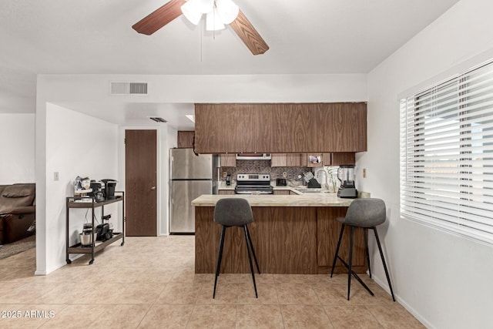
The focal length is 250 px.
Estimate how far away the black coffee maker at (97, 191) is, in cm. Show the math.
Endpoints: (96, 180), (97, 201)
Actual size ~ 31.6 cm
Size in pixels = sqrt((97 - 96)**2 + (201 - 180)**2) = 21 px
Depth = focal length * actual size / size in pixels = 250 * 31.6 / 21 = 376.2 cm
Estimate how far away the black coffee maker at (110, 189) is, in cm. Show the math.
Endpoints: (108, 178), (108, 199)
Actual size ~ 32.7 cm
Size in pixels = 199 - 178 = 21 px
Depth = focal length * actual size / size in pixels = 250 * 32.7 / 21 = 389.3 cm
